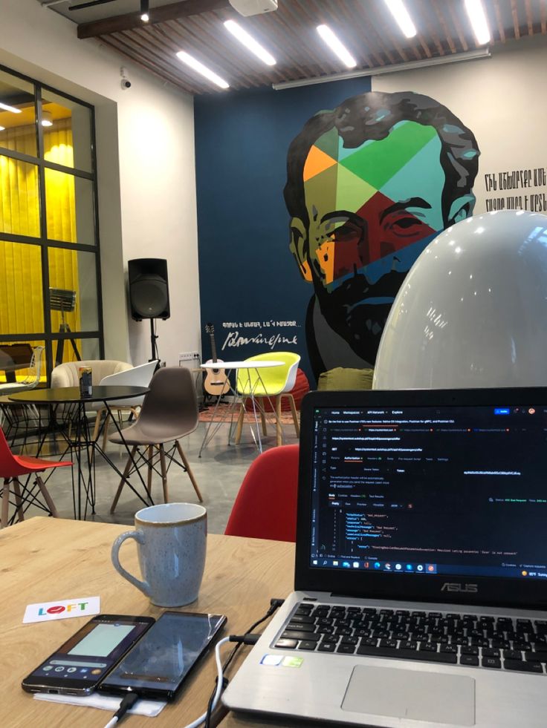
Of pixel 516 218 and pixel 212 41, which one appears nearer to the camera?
pixel 516 218

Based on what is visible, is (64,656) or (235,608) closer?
(64,656)

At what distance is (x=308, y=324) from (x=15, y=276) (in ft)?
11.7

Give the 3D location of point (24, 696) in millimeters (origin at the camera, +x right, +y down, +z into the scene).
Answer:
(-240, 322, 619)

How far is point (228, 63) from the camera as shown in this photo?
7426 mm

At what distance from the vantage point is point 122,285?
23.9 ft

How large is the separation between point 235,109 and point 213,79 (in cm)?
72

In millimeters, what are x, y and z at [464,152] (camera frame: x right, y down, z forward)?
(2219, -2456, 7426)

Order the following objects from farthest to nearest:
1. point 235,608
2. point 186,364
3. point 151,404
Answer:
point 186,364, point 151,404, point 235,608

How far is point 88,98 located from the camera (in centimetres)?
697

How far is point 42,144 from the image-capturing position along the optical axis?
6453 mm

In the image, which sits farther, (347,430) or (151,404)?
(151,404)

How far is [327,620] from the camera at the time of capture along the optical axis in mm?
700

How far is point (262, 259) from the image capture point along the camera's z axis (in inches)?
332

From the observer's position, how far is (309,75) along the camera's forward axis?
7.89 metres

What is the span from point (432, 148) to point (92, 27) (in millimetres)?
3933

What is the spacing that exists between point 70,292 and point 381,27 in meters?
4.27

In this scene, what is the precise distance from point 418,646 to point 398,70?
26.3ft

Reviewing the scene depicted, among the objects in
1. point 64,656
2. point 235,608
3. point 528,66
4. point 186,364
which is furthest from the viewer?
point 186,364

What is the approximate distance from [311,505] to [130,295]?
22.1 ft

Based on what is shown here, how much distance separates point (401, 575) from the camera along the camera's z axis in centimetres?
76

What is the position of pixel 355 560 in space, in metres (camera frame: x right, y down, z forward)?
(0.10, 0.24, 0.78)

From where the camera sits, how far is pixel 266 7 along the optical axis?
531 cm
